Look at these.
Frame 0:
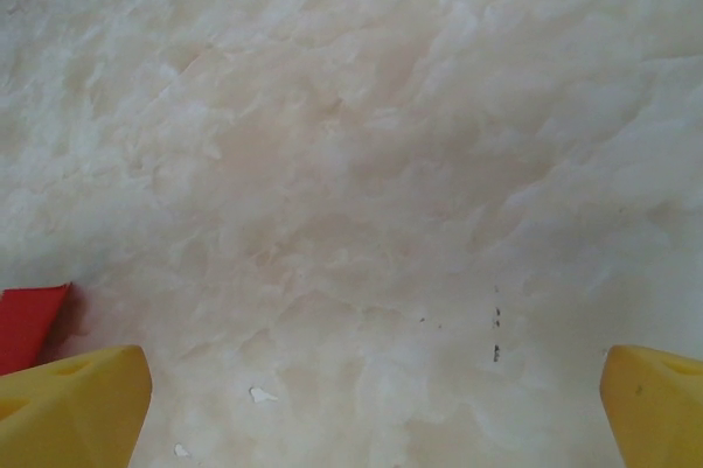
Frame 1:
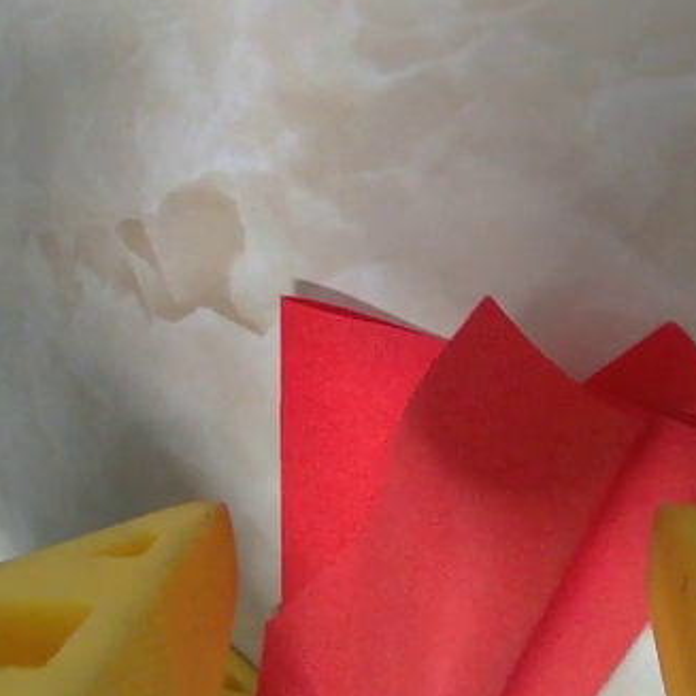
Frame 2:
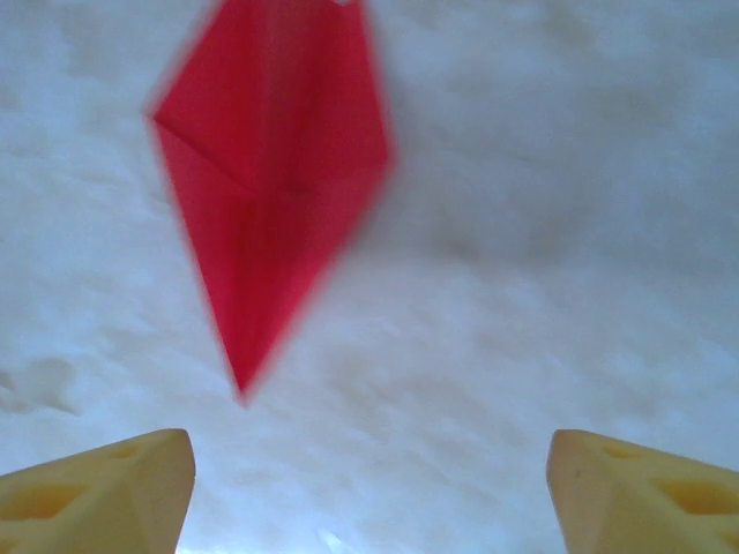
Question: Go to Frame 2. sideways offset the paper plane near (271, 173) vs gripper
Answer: 5cm left.

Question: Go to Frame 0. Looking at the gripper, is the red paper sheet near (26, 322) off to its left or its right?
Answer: Left.

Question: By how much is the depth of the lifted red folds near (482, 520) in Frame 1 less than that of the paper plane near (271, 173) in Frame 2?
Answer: 11cm.

